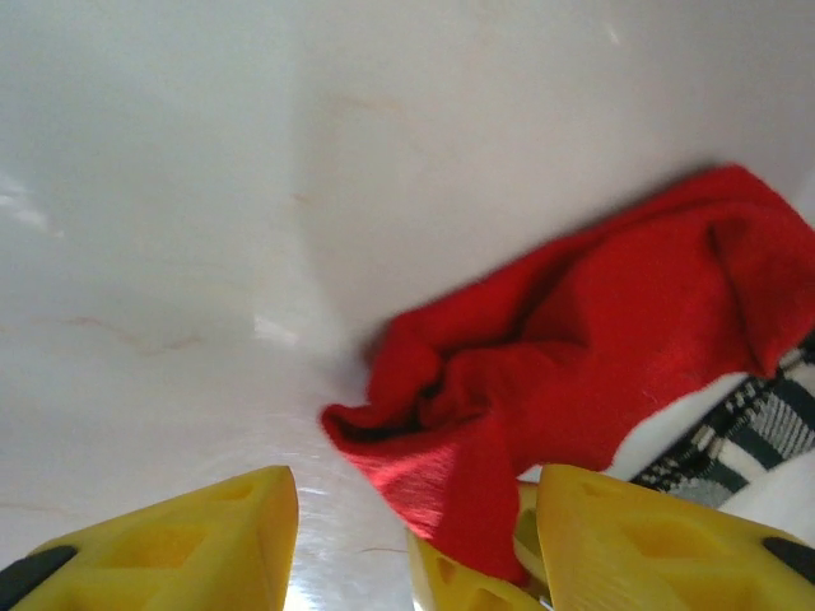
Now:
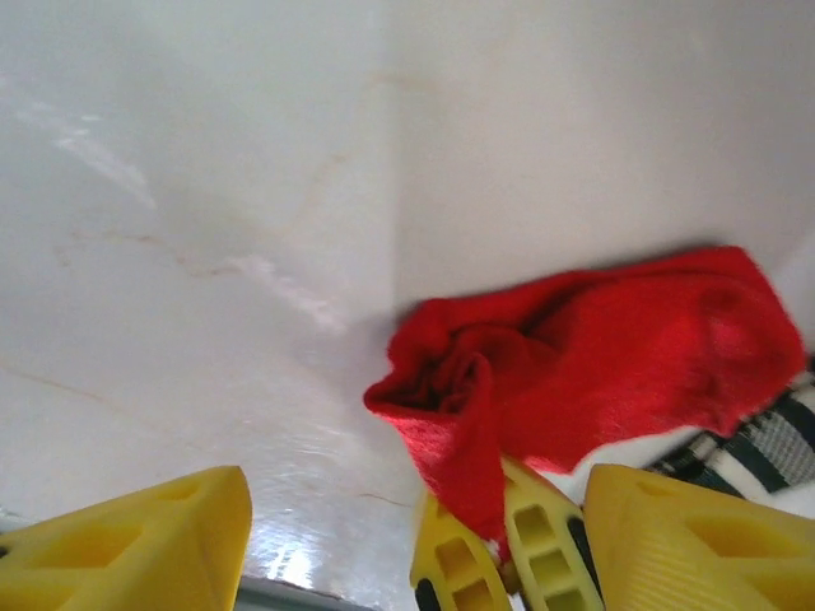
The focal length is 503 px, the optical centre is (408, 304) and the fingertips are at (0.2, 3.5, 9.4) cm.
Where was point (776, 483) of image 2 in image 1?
[773, 459]
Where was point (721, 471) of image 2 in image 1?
[721, 457]
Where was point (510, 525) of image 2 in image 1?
[524, 552]
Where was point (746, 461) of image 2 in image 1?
[745, 444]
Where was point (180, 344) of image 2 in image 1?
[137, 431]
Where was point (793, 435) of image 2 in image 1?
[787, 411]
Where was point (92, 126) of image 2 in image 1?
out of view
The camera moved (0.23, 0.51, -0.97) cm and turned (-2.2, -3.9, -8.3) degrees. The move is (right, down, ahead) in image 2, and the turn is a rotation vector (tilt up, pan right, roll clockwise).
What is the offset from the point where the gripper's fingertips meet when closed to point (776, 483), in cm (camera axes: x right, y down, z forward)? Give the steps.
Same point in image 1: (773, 459)
Lens distortion: small
Without the rotation = (773, 459) rotated by (2.2, 3.9, 8.3) degrees = (796, 501)
Parallax in x = 796 - 776 = 20 px
Pixels from centre = 796 - 408 = 388 px
Depth = (focal length · move right - pixels from centre · move ahead) / parallax = (503 · 0.23 - 388 · (-0.97)) / 20 = (115.69 - (-376.36)) / 20 = 492.05 / 20 = 24.6 cm
Right of the camera ≈ 18.3 cm
Down from the camera ≈ 8.9 cm
From the fingertips = (right, down, depth) - fingertips = (18.3, 8.9, 24.6) - (0.2, 3.5, 9.4) = (18.1, 5.4, 15.2) cm
Would the fingertips close on that exact spot? no
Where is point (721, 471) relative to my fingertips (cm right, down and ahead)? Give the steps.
Same point in image 1: (721, 457)
Lens distortion: small
Without the rotation = (721, 457) rotated by (2.2, 3.9, 8.3) degrees = (741, 490)
Parallax in x = 741 - 721 = 20 px
Pixels from centre = 741 - 408 = 333 px
Depth = (focal length · move right - pixels from centre · move ahead) / parallax = (503 · 0.23 - 333 · (-0.97)) / 20 = (115.69 - (-323.01)) / 20 = 438.7 / 20 = 21.9 cm
Right of the camera ≈ 13.8 cm
Down from the camera ≈ 7.4 cm
From the fingertips = (right, down, depth) - fingertips = (13.8, 7.4, 21.9) - (0.2, 3.5, 9.4) = (13.6, 3.9, 12.5) cm
Would the fingertips close on that exact spot? no
